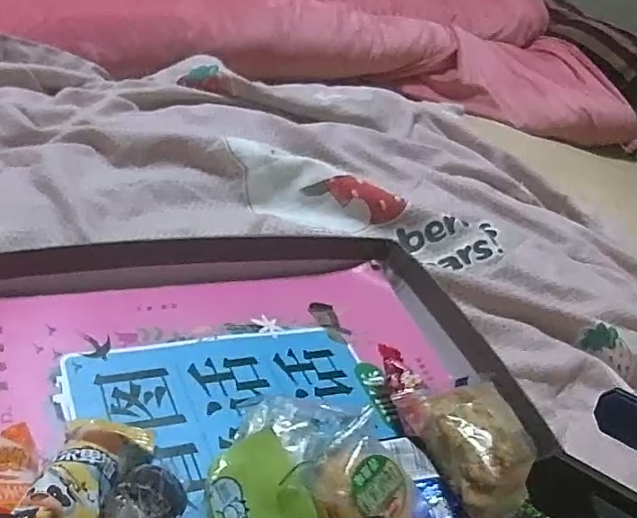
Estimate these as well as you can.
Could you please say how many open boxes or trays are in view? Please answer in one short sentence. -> There is one open box in view.
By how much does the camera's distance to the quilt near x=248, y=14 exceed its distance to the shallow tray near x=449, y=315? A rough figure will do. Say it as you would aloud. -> thirty-nine centimetres
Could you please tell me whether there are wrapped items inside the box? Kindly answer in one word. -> Yes
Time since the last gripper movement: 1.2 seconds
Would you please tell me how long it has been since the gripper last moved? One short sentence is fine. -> It has been 1.2 seconds since the gripper last moved.
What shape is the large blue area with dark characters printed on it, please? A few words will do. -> Roughly rectangular
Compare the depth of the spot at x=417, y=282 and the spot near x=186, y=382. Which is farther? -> the spot at x=417, y=282
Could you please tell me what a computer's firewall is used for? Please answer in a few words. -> Blocking unwanted network traffic
